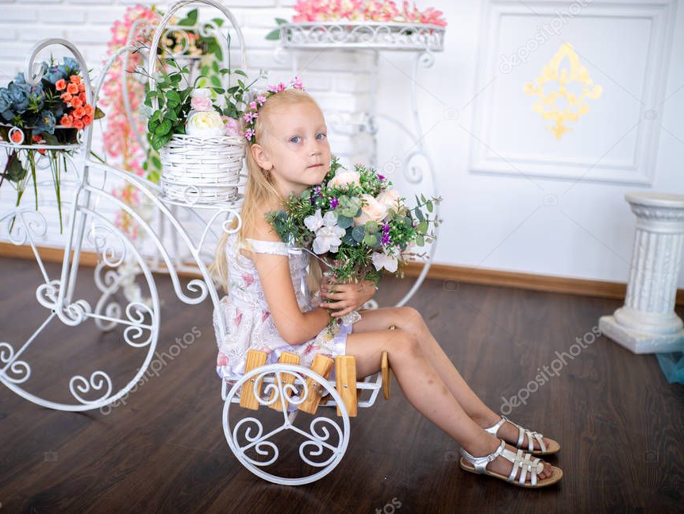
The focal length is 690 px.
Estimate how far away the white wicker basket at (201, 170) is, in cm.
174.6
